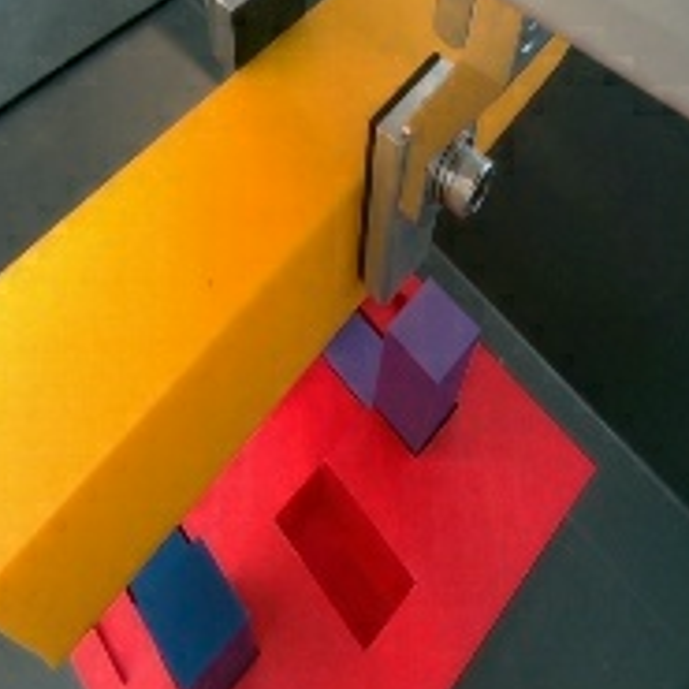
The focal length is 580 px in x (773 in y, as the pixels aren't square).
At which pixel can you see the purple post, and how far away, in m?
[404, 363], 0.262 m

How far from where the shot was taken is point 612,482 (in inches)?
14.14

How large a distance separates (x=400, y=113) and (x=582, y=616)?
0.287m

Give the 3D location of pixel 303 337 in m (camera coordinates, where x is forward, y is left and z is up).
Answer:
(0.125, 0.009, 0.001)

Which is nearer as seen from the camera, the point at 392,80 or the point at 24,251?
the point at 392,80

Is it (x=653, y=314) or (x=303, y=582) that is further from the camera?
(x=653, y=314)

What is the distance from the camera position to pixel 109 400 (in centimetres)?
9.1

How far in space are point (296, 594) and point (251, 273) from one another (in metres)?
0.187

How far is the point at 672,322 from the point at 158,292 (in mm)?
296

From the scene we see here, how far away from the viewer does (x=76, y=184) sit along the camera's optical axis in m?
0.421

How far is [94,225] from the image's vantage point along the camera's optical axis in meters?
0.105

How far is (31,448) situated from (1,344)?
0.63 inches

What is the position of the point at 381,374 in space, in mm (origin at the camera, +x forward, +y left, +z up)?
(283, -17, -11)

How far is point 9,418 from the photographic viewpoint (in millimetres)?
87

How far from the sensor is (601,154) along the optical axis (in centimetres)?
30.6

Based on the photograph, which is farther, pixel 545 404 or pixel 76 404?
pixel 545 404

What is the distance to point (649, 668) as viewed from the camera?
32.0cm

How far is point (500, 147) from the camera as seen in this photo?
0.349 metres
